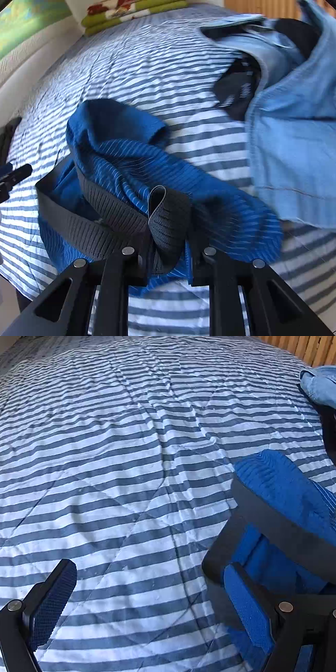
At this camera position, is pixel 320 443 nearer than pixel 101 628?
No

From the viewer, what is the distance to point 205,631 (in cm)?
14.3

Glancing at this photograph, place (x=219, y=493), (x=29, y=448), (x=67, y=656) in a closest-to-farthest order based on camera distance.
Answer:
(x=67, y=656) < (x=219, y=493) < (x=29, y=448)

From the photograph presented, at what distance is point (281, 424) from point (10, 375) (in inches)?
28.39

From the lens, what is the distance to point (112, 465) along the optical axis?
22.4cm

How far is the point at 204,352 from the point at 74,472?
1.539 ft

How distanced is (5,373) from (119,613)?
2.550ft

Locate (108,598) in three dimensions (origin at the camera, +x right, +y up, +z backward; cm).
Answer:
(-4.8, -7.7, -15.4)

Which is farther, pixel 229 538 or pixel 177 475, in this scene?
pixel 177 475

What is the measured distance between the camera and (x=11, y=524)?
179 mm

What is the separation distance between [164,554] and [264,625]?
0.391 feet

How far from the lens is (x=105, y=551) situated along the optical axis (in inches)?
6.89

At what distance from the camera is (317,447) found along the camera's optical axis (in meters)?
0.266

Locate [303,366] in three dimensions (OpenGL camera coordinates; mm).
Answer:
(501, 487, -513)

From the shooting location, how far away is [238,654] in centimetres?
13.1

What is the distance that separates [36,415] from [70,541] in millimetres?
247

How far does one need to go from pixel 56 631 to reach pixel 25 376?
1.935ft

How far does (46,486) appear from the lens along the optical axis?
0.680 feet

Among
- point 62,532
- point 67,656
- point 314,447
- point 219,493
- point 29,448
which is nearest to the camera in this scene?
point 67,656

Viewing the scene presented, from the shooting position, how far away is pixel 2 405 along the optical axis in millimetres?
309

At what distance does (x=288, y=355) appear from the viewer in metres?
0.575

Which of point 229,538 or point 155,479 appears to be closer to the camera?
point 229,538

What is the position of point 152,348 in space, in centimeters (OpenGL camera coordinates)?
(-3.1, 40.5, -43.7)
